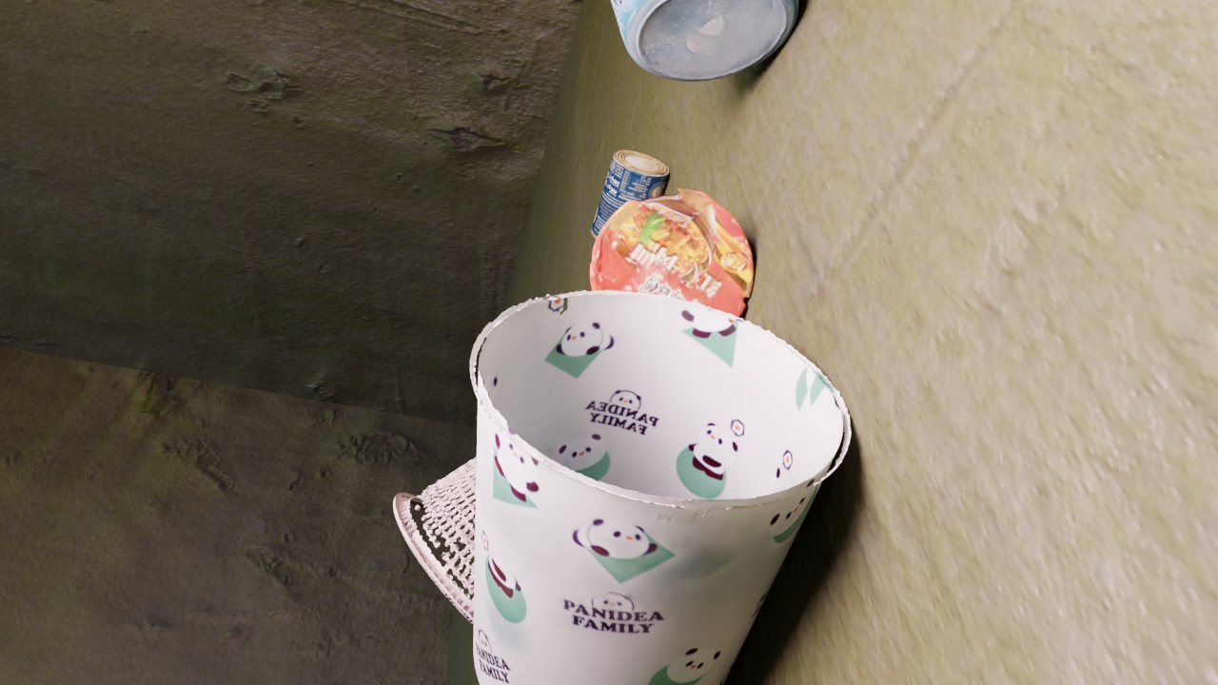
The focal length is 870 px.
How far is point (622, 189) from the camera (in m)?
1.088
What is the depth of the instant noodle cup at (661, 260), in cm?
78.0
